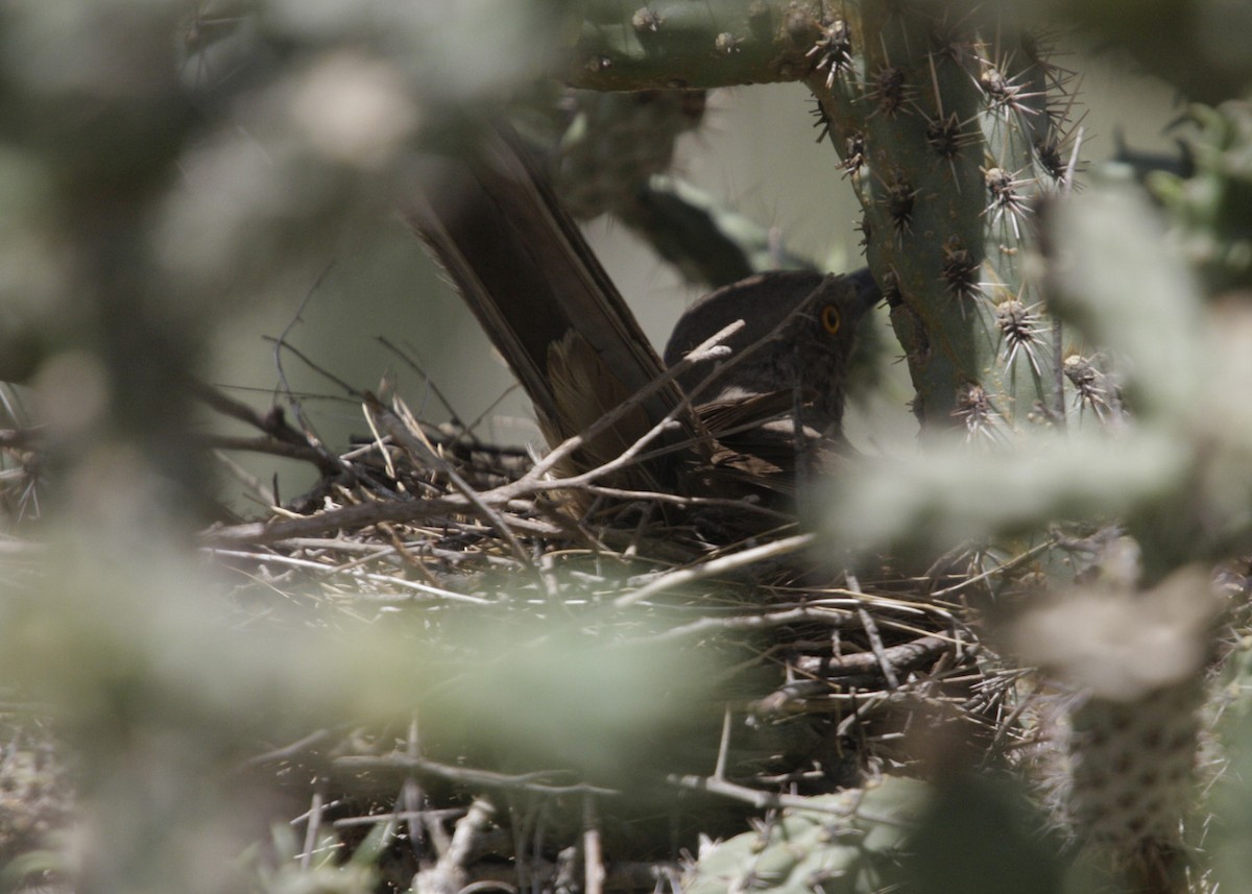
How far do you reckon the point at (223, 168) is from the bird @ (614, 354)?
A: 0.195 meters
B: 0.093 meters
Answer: A
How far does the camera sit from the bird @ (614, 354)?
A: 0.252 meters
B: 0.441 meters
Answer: B
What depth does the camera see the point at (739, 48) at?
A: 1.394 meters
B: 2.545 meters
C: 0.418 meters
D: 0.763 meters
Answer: C
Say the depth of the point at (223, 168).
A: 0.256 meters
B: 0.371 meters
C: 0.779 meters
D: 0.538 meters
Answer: A
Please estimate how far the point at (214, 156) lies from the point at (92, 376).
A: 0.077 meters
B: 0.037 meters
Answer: B
